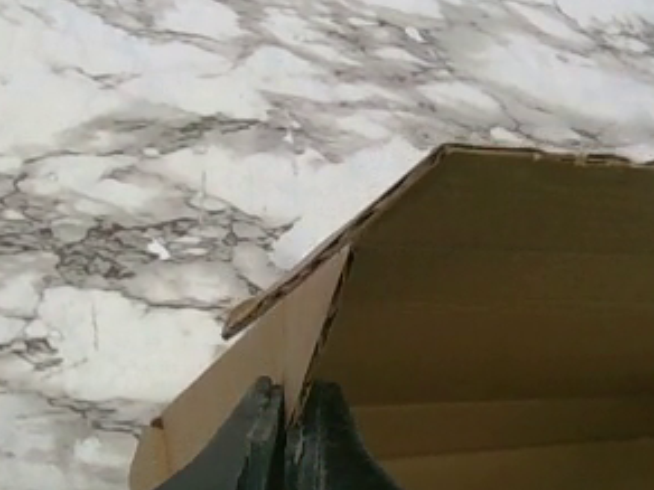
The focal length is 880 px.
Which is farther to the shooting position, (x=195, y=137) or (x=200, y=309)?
(x=195, y=137)

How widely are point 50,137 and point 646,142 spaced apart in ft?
0.978

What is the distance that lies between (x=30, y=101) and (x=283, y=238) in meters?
0.107

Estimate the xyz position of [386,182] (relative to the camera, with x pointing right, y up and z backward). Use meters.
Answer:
(0.025, 0.026, -0.367)

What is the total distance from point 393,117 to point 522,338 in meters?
0.225

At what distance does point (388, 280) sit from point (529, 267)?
0.024 m

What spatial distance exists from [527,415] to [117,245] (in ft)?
0.481

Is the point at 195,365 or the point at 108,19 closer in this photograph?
the point at 195,365

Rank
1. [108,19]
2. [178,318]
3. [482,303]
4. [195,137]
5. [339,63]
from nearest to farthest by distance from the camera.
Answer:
[482,303]
[178,318]
[195,137]
[108,19]
[339,63]

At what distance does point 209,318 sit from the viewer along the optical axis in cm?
29.3

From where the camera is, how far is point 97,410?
259 millimetres

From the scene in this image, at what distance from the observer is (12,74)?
33.7cm

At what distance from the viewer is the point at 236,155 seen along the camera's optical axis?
348 millimetres

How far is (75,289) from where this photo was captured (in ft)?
0.929

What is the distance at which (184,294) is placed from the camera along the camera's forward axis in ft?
0.972

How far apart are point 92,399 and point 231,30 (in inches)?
7.86

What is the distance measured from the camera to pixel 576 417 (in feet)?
0.866

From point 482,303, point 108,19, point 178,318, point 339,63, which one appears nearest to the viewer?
point 482,303

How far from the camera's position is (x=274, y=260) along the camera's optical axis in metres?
0.319

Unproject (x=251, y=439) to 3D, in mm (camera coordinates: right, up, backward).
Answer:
(-10, -25, -111)

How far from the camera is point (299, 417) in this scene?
122 millimetres

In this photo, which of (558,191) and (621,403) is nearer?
(558,191)

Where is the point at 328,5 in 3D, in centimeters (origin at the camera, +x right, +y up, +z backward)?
(0.1, 11.7, -43.8)
